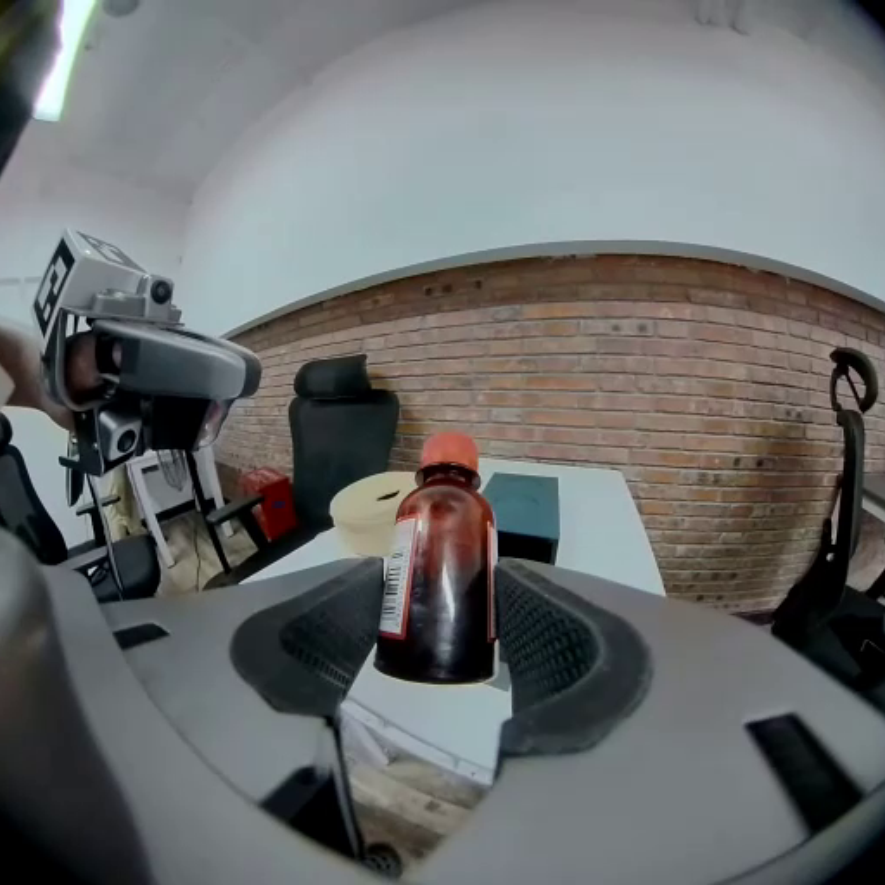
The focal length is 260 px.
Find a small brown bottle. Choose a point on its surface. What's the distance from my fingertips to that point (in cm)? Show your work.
Where the fingertips would meet: pixel (422, 559), depth ~ 10.7 cm
Small brown bottle: pixel (438, 571), depth ~ 10.2 cm
Forward = object depth - fingertip depth = 10.2 - 10.7 = -0.5 cm
Right of the fingertips ~ 0.7 cm
Down from the fingertips ~ 0.3 cm
Straight-line distance = sqrt(forward**2 + right**2 + down**2) = sqrt((-0.5)**2 + 0.7**2 + 0.3**2) = 0.9 cm
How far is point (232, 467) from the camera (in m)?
1.88
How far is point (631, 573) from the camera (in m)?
0.34
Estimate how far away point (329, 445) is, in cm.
102.0
